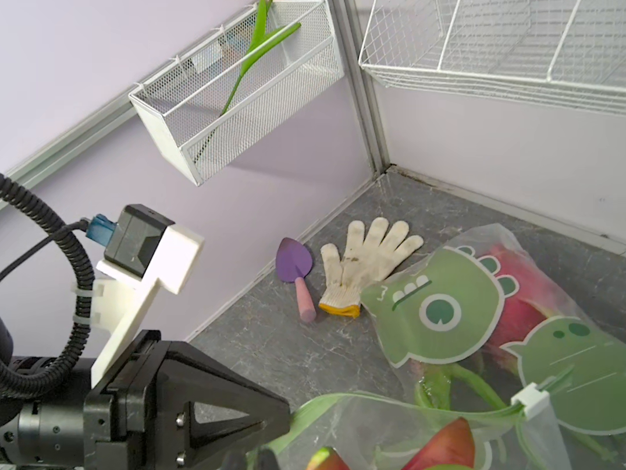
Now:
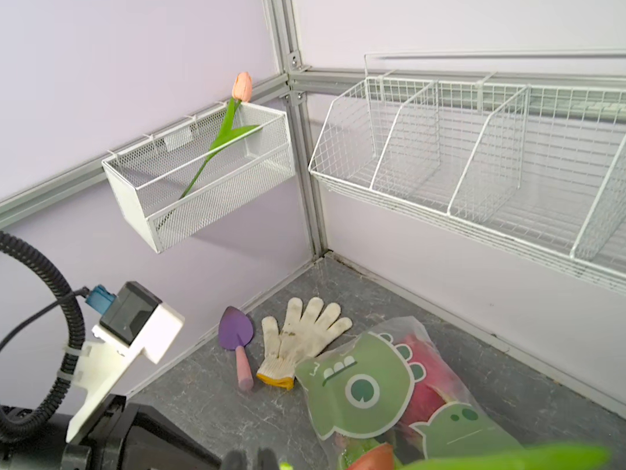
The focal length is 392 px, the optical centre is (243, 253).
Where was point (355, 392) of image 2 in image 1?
[431, 315]
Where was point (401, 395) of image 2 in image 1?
[488, 314]
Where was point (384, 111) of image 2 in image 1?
out of view
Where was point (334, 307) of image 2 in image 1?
[401, 226]
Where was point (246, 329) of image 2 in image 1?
[304, 259]
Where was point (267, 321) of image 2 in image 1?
[327, 249]
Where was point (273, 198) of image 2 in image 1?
[320, 110]
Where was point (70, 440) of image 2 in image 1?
[94, 388]
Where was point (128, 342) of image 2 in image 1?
[139, 275]
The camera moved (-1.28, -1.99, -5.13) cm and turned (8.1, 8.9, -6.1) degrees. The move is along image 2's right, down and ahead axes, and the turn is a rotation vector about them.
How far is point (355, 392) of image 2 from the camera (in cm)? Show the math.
In image 1: (431, 315)
Lens distortion: small, but non-square pixels can throw off triangulation
Depth ≈ 52.4 cm
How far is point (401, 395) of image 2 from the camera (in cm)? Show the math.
In image 1: (488, 314)
Lens distortion: small, but non-square pixels can throw off triangulation
Depth ≈ 50.2 cm
